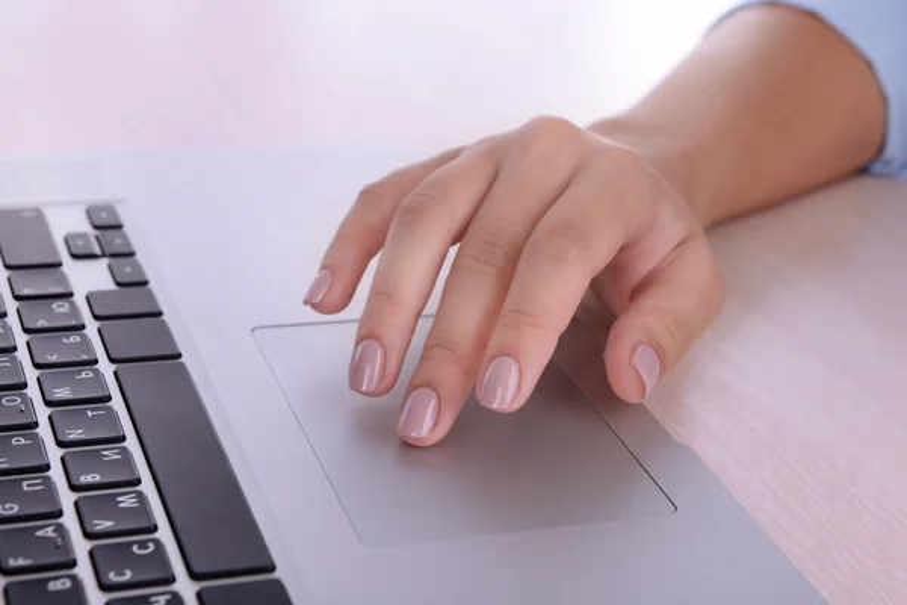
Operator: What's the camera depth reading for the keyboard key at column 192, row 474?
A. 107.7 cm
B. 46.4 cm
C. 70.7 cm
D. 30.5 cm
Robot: B
